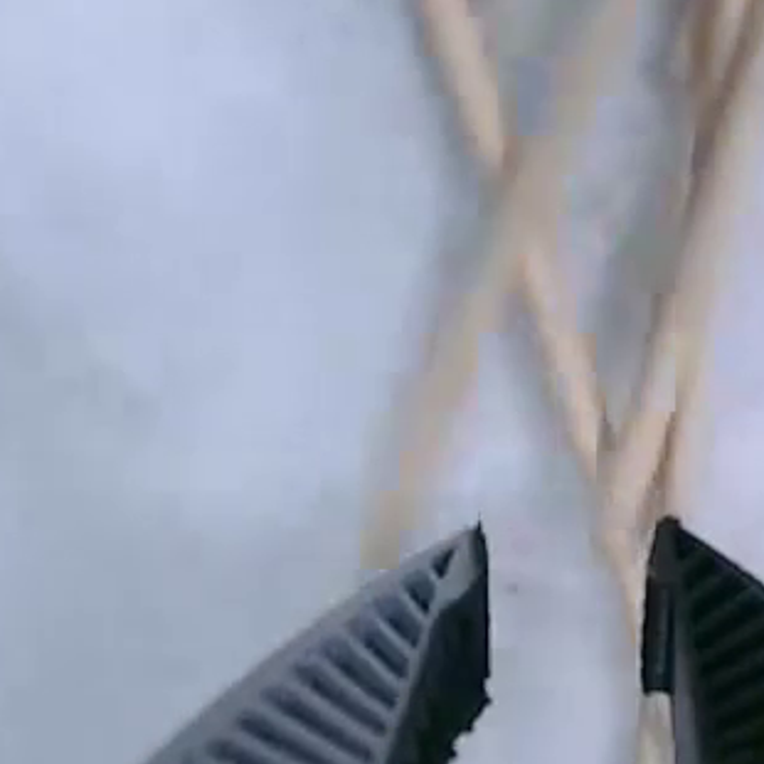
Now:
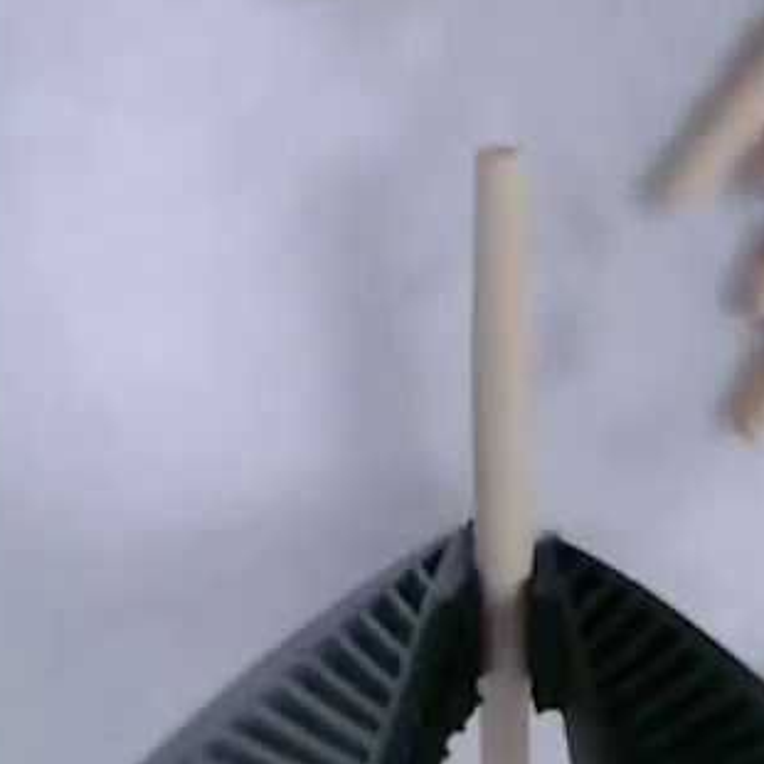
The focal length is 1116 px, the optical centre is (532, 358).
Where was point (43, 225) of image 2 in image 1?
[31, 19]
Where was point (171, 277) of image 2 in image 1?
[142, 47]
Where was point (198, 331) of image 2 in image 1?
[174, 95]
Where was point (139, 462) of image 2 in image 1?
[153, 235]
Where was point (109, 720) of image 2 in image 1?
[180, 501]
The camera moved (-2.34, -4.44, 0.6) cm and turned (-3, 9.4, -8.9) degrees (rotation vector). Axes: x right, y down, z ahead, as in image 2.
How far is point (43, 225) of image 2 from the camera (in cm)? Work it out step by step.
Same point in image 1: (31, 19)
Lens distortion: small
With the camera's turn undone = (31, 19) rotated by (3, -9.4, 8.9) degrees = (-149, -178)
Disparity in y = -178 − 225 = -403 px
Pixels from centre = -178 − 358 = -536 px
Depth = (focal length × move down − pixels from centre × move ahead) ÷ disparity = (1116 × (-4.44) − (-536) × 0.6) ÷ (-403) = (-4955.04 − (-321.6)) ÷ (-403) = -4633.44 ÷ (-403) = 11.5 cm
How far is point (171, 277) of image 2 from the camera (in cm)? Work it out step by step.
Same point in image 1: (142, 47)
Lens distortion: small
With the camera's turn undone = (142, 47) rotated by (3, -9.4, 8.9) degrees = (-22, -119)
Disparity in y = -119 − 277 = -396 px
Pixels from centre = -119 − 358 = -477 px
Depth = (focal length × move down − pixels from centre × move ahead) ÷ disparity = (1116 × (-4.44) − (-477) × 0.6) ÷ (-396) = (-4955.04 − (-286.2)) ÷ (-396) = -4668.84 ÷ (-396) = 11.8 cm
